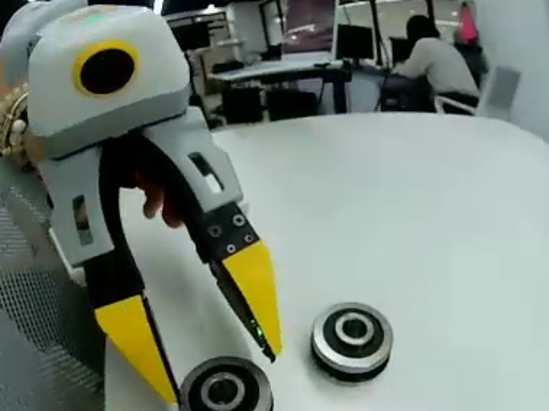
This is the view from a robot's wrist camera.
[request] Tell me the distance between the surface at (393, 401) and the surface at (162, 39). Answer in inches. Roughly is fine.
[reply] The distance is about 8 in.
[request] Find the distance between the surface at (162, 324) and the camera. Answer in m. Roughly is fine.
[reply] About 0.17 m from the camera.
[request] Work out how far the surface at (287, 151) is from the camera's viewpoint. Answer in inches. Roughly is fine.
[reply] I'd estimate 17 in.
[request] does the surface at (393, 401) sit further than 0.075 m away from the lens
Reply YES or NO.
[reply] YES
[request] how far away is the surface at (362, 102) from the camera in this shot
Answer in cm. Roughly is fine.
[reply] 195 cm from the camera.
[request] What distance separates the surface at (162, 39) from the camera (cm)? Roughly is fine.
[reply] That's 11 cm.
